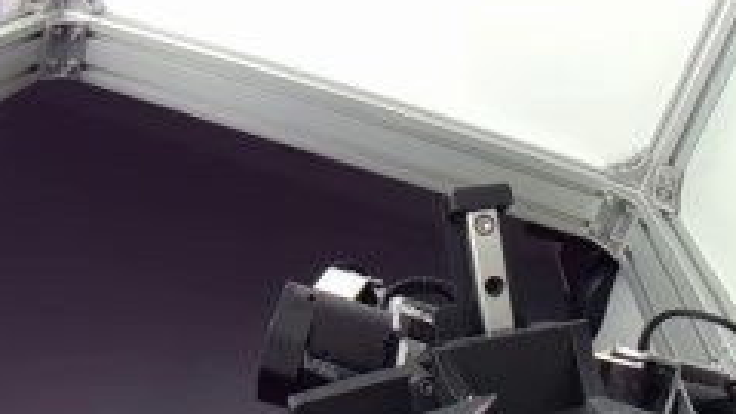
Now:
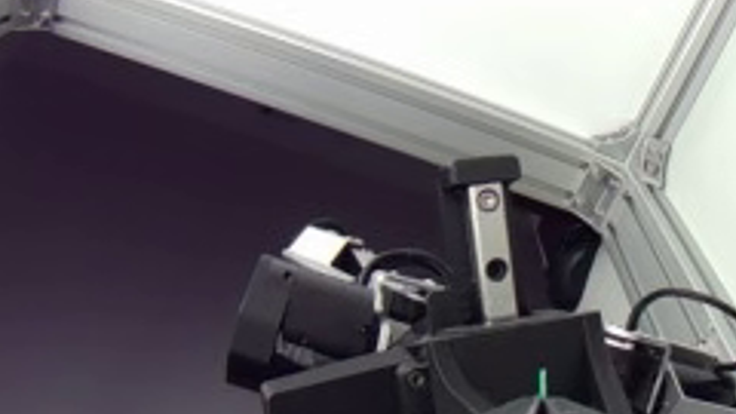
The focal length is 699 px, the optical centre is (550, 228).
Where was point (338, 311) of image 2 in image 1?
[358, 330]
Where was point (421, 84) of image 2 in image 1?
[439, 121]
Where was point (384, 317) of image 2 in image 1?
[402, 337]
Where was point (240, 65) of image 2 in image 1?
[264, 108]
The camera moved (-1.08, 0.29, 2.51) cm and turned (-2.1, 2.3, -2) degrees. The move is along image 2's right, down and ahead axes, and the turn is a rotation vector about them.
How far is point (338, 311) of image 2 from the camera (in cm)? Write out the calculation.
In image 1: (358, 330)
Lens distortion: too large to triangulate
Depth by eye ≈ 27.4 cm
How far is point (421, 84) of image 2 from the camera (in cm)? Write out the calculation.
In image 1: (439, 121)
Lens distortion: small
With the camera's turn undone = (439, 121) rotated by (2.1, -2.3, 2) degrees = (414, 89)
Parallax in x = 414 − 421 = -7 px, too small to triangulate
Depth by eye ≈ 72.7 cm
